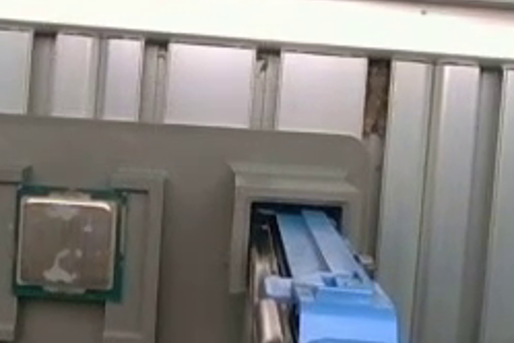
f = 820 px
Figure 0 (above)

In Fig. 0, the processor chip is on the left.
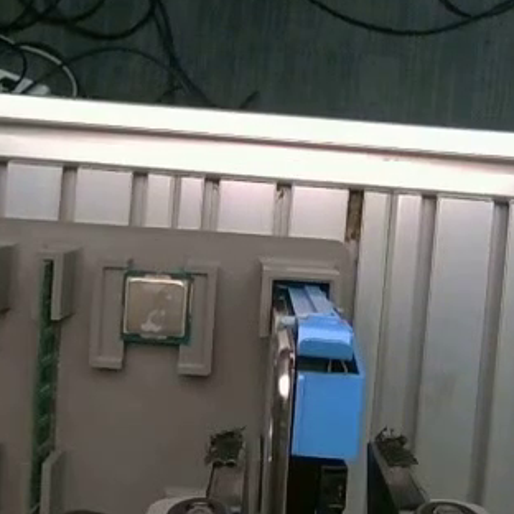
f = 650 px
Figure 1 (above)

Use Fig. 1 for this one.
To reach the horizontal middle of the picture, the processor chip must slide right.
